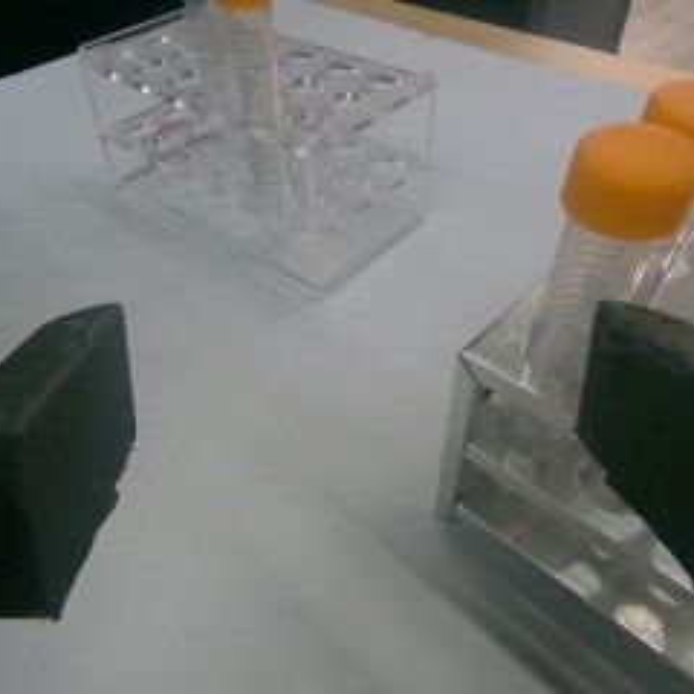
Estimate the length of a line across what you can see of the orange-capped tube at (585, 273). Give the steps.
True span ~ 5.7 cm
Endpoints: (535, 375), (658, 129)
Span in the image = sqrt((658 - 535)**2 + (375 - 129)**2) = 275 px
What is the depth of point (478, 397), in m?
0.16
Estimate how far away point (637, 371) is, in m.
0.09
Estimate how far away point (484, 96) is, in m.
0.41
